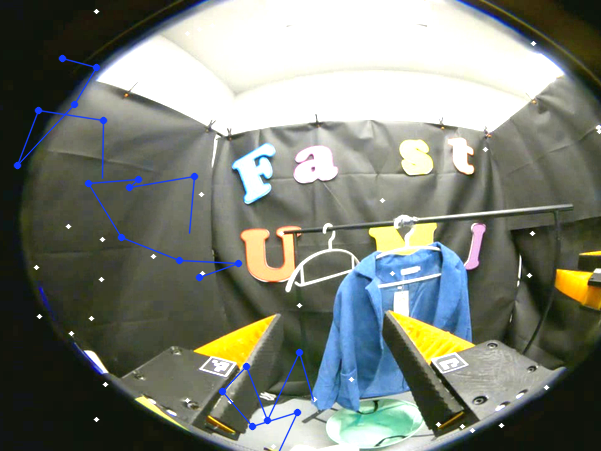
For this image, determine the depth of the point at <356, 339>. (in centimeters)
41.6 cm

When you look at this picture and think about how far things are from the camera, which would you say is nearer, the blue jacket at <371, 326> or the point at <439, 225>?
the blue jacket at <371, 326>

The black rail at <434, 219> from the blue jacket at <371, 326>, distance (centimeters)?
33.8 cm

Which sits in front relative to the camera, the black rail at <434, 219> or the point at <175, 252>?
the black rail at <434, 219>

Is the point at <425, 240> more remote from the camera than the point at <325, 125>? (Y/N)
N

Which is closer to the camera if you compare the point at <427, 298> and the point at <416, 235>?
the point at <427, 298>

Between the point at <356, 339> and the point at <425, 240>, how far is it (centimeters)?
62.7 cm

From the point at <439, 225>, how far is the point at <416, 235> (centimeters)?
13.8 cm

